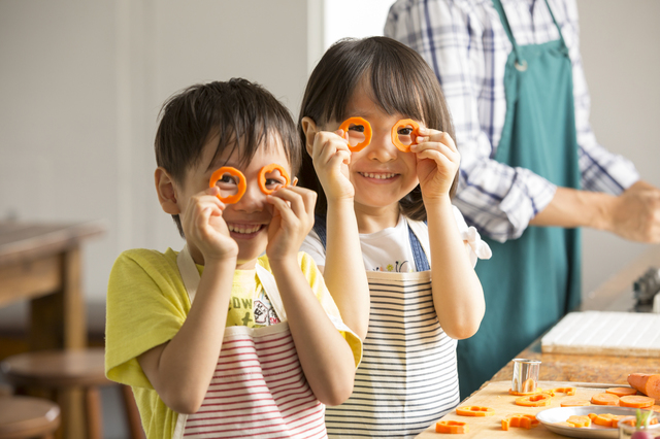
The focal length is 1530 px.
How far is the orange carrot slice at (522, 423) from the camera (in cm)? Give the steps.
Edge pixels: (501, 423), (538, 421)
Real size ≈ 4.3 cm
Size in the image = √((538 − 501)² + (423 − 421)²) = 37 px
Distance = focal length × real size / size in the image = 1530 × 4.3 / 37 = 177.8 cm
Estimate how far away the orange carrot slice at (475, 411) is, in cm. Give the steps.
Edge pixels: (455, 411), (494, 411)
Real size ≈ 4.6 cm
Size in the image = 494 − 455 = 39 px
Distance = focal length × real size / size in the image = 1530 × 4.6 / 39 = 180.5 cm
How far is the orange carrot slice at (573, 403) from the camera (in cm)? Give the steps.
Edge pixels: (560, 404), (590, 402)
Real size ≈ 3.6 cm
Size in the image = √((590 − 560)² + (404 − 402)²) = 30 px
Distance = focal length × real size / size in the image = 1530 × 3.6 / 30 = 183.6 cm
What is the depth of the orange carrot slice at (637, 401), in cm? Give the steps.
Edge pixels: (619, 400), (654, 402)
Real size ≈ 4.3 cm
Size in the image = √((654 − 619)² + (402 − 400)²) = 35 px
Distance = focal length × real size / size in the image = 1530 × 4.3 / 35 = 188.0 cm
